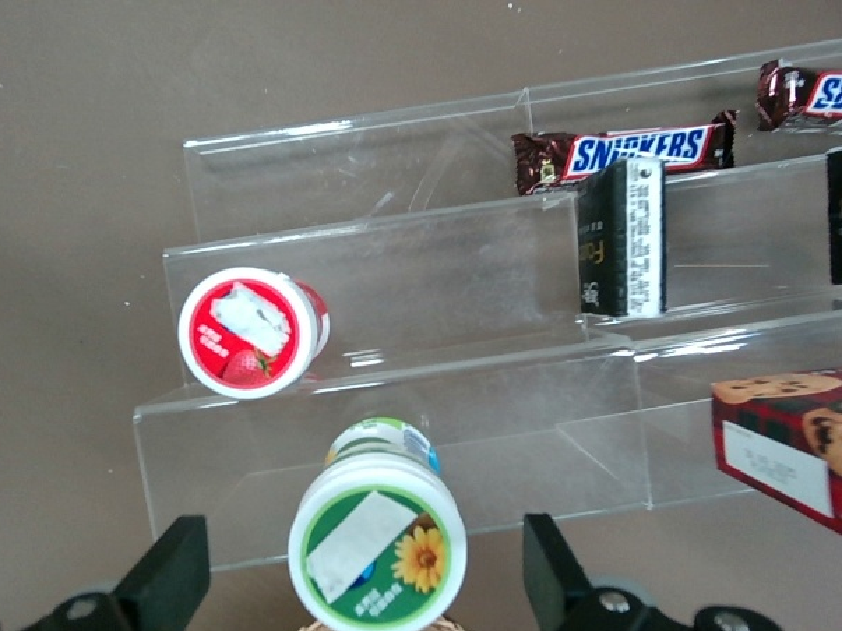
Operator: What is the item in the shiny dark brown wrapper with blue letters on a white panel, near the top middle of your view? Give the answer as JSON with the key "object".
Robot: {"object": "Snickers bar"}
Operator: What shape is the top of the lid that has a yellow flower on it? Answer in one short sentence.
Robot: The top of that lid is round.
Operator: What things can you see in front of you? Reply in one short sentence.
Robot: I see a clear tiered shelf holding two Snickers bars, two white tubs with red and green tops, dark boxes and a red box with cookies pictured on it.
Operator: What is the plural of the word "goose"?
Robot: Geese
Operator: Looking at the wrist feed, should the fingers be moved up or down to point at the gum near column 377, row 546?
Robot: down
